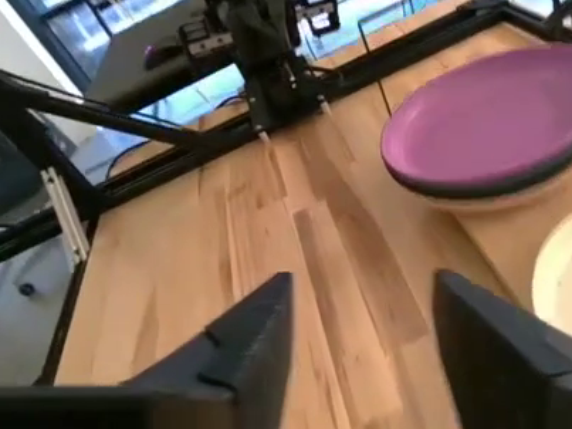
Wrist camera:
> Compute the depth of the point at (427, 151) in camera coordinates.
around 43.2 centimeters
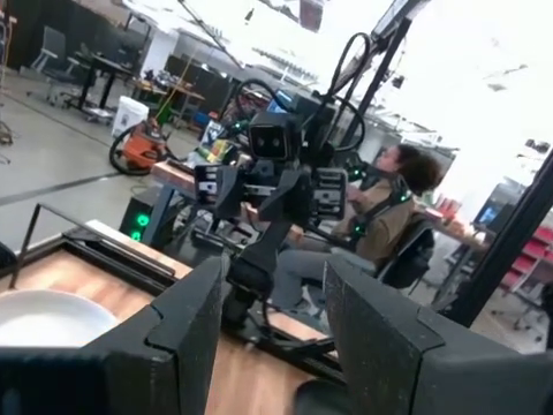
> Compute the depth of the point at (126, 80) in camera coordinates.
around 531.5 centimeters
